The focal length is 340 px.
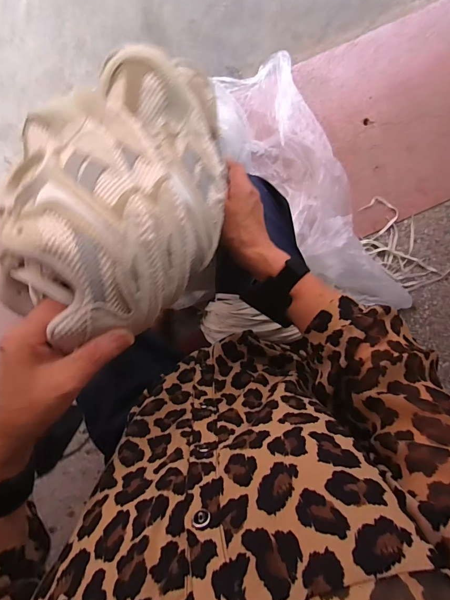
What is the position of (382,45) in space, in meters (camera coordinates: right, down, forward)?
(0.421, -0.684, 0.934)

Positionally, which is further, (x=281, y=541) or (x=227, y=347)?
(x=227, y=347)

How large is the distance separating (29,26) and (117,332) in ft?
3.79

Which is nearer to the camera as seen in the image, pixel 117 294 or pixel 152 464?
pixel 117 294

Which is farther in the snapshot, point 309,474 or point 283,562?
point 309,474

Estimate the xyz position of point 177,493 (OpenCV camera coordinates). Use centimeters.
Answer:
(-3.5, 14.1, 24.9)

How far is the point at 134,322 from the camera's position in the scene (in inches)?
10.26

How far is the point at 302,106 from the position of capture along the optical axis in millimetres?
883

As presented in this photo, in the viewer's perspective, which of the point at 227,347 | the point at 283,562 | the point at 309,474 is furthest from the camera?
the point at 227,347

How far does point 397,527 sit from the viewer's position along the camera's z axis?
188 millimetres

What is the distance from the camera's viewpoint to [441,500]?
0.21 meters

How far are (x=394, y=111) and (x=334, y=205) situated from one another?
0.32 meters

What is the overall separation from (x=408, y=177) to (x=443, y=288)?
31.3 centimetres

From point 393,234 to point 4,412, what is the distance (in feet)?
3.15

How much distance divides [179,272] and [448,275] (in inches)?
36.22

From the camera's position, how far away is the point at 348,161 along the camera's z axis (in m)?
0.94

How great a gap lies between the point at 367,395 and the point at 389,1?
116.1cm

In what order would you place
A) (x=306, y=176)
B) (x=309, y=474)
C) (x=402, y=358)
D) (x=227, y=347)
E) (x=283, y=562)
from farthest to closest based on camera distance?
(x=306, y=176) → (x=227, y=347) → (x=402, y=358) → (x=309, y=474) → (x=283, y=562)

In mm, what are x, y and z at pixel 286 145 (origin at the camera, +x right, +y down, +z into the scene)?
(156, -389, 873)

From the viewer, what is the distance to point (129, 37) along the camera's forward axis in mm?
943

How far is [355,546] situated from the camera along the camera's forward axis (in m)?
0.18

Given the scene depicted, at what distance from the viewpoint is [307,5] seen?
95.1 cm

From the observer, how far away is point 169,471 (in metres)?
0.27
